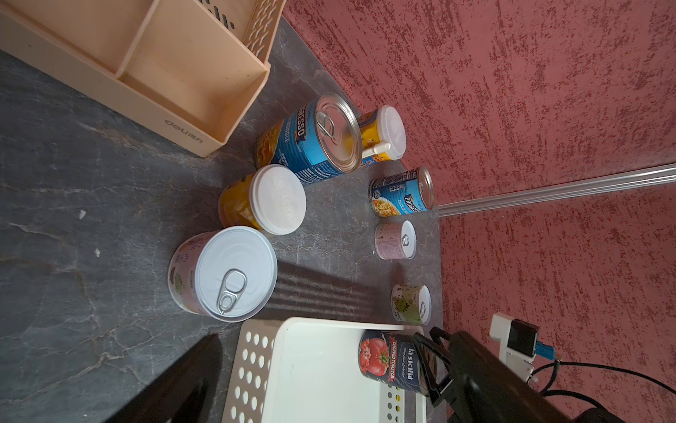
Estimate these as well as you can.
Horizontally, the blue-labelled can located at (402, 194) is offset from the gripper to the right.
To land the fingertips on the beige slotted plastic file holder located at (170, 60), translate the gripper 0.154 metres left, 0.104 metres up and 0.194 metres forward.
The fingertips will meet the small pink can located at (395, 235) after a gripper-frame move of 0.123 metres right, 0.174 metres down and 0.347 metres forward.
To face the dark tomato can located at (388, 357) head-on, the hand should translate 0.084 metres right and 0.277 metres down.
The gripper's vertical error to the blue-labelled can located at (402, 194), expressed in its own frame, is 0.100 metres down.
